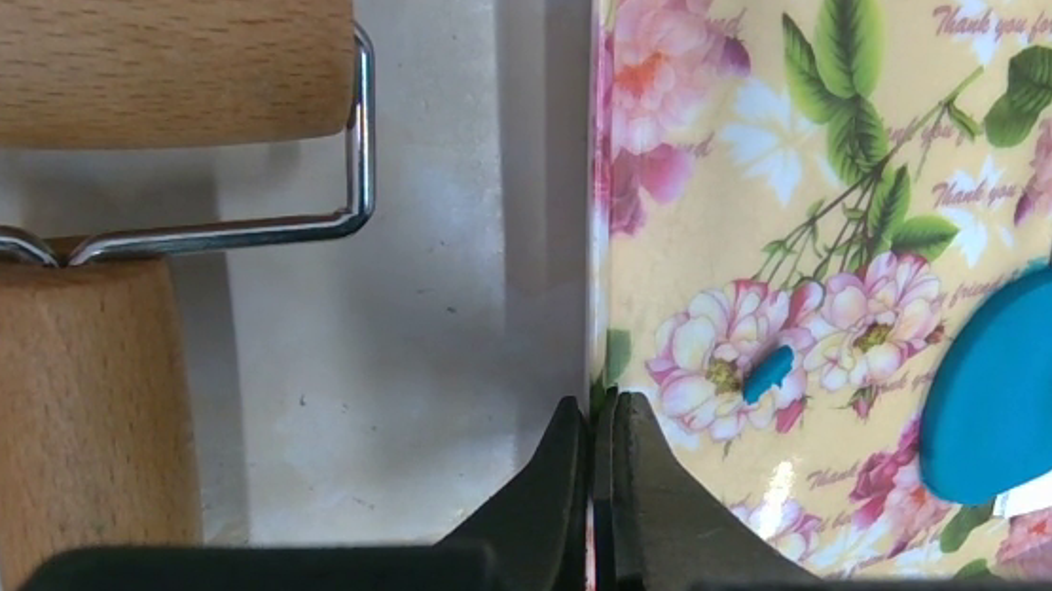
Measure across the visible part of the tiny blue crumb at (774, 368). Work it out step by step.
Physical size ≈ 1.3 cm
Endpoints: (743, 395), (792, 353)
Size in pixels = √((792 - 743)² + (395 - 353)²) = 65 px
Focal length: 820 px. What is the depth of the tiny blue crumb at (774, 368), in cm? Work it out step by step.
Depth = focal length · physical size / size in pixels = 820 · 1.3 / 65 = 16.4 cm
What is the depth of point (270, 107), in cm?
8.8
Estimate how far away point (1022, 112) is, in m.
0.173
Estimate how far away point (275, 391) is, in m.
0.126
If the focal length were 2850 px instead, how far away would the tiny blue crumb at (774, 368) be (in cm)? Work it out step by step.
Depth = focal length · physical size / size in pixels = 2850 · 1.3 / 65 = 57.0 cm
